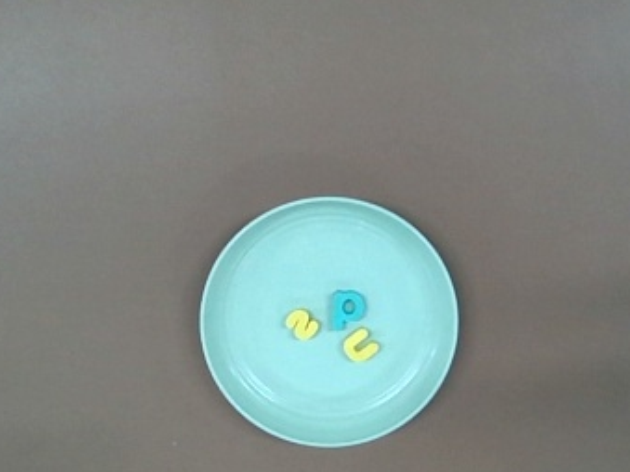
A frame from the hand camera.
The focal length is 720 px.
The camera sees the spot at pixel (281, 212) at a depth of 0.54 m.
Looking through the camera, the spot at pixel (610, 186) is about 0.55 m away.
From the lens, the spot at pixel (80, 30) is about 0.55 m away.
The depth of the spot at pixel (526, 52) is 0.54 m.
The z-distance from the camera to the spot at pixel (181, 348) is 0.58 m.
